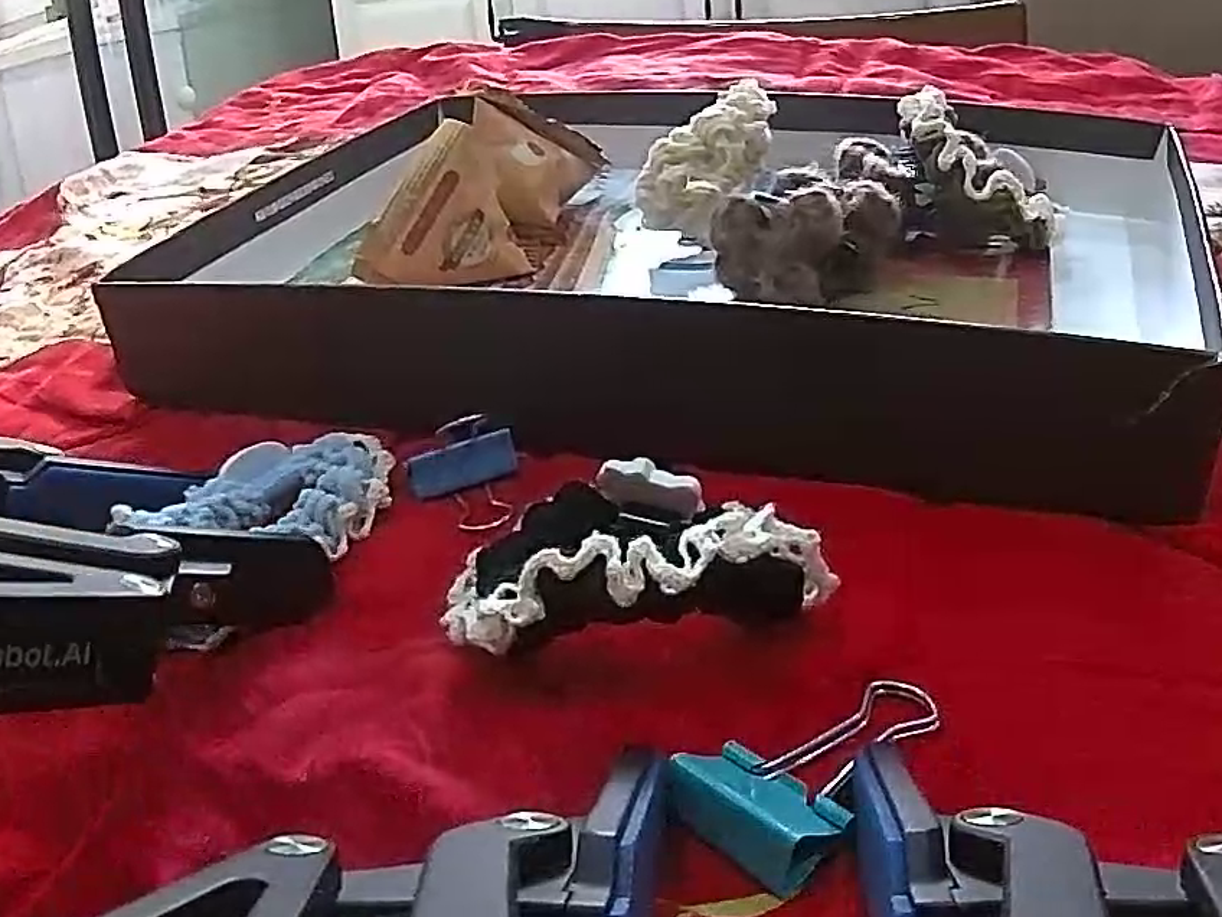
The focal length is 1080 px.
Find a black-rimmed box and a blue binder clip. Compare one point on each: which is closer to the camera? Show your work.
Black-rimmed box: at (1068, 377), depth ≈ 21.2 cm
Blue binder clip: at (476, 456), depth ≈ 25.0 cm
Compare the depths: 21.2 < 25.0
Closer to the camera: black-rimmed box
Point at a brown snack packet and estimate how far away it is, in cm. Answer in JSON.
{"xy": [444, 228], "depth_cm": 32.3}
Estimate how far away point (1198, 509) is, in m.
0.22
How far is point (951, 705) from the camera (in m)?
0.18
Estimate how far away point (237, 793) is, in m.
0.17
